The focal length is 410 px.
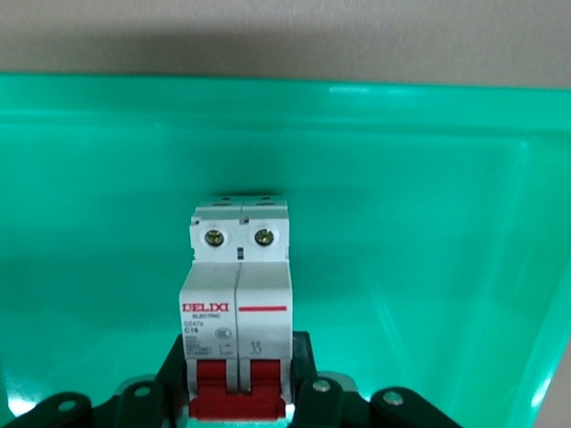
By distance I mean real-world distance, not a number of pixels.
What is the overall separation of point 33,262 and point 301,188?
0.14 m

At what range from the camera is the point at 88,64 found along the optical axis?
15.9 cm

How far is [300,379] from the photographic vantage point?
125 mm

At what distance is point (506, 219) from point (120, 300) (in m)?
0.20

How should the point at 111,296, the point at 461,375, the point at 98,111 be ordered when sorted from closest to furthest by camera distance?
the point at 98,111, the point at 111,296, the point at 461,375

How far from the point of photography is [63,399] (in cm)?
10.7

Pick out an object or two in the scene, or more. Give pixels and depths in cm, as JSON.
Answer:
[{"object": "tray floor", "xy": [434, 214], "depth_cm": 19.6}]

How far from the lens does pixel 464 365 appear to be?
23.4 cm

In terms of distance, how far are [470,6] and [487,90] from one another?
37 millimetres

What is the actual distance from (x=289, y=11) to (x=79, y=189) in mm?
120

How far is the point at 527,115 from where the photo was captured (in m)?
0.15

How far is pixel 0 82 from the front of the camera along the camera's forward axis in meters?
0.14

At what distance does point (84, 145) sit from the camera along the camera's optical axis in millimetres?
173

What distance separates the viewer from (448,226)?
0.20m

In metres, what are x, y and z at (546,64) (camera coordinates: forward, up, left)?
(0.169, 0.062, -0.107)

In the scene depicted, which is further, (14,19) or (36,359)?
(36,359)

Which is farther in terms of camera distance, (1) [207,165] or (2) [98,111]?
(1) [207,165]

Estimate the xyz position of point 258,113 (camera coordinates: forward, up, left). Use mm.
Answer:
(148, 37, 10)
